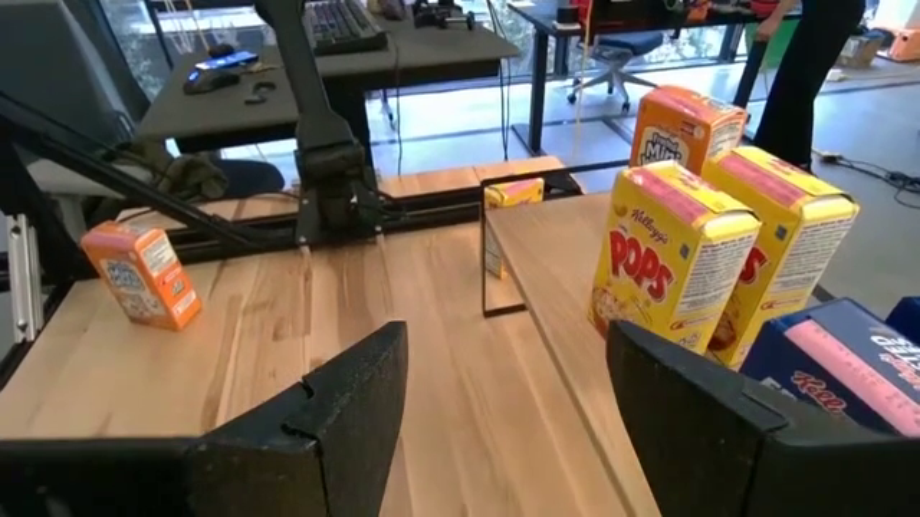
Which half of the frame is the worse place to drop a tool that must not touch the part of the blue box @ (828,356), left or right? right
From the viewpoint of someone looking back toward the camera, is the yellow box @ (682,230) on their left or right? left
